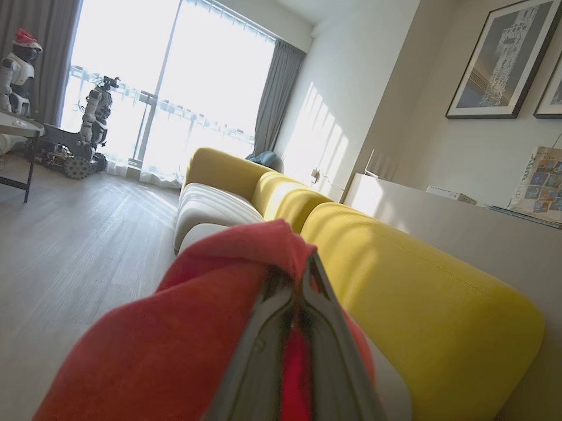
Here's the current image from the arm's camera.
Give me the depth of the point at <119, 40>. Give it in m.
3.26 meters

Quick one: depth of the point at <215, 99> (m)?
3.66 meters

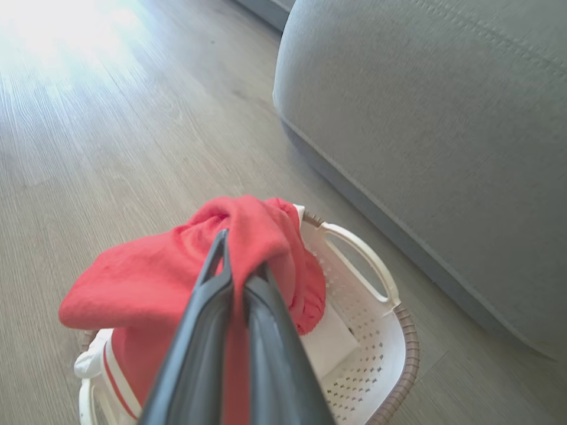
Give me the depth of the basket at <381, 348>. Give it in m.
0.33 meters

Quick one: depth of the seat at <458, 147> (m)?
0.31 meters

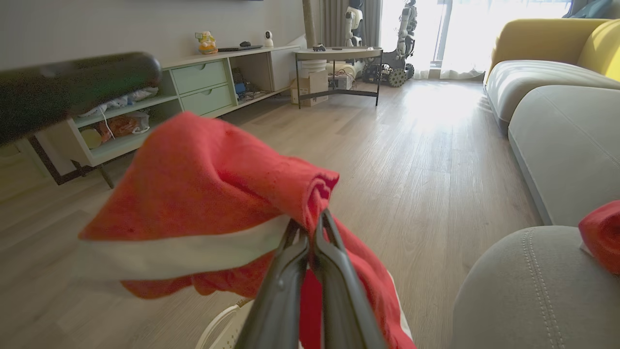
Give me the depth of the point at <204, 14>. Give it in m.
1.87 meters

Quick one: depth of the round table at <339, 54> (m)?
2.01 meters

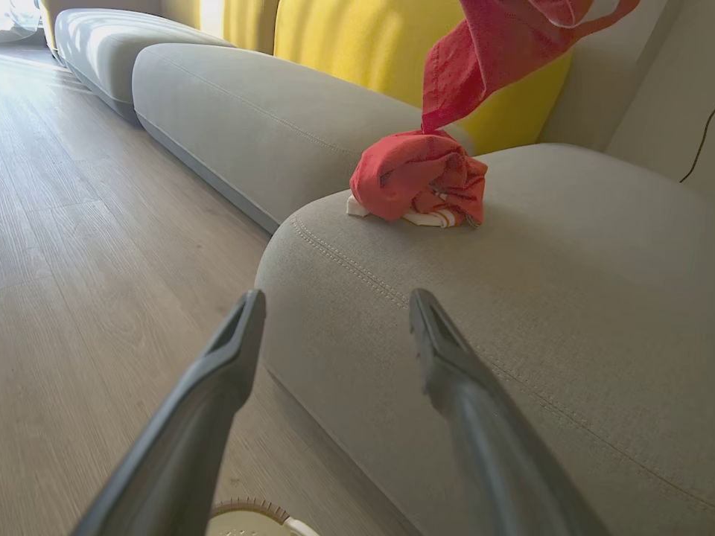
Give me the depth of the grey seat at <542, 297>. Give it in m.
0.37 meters

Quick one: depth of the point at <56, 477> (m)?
0.46 meters

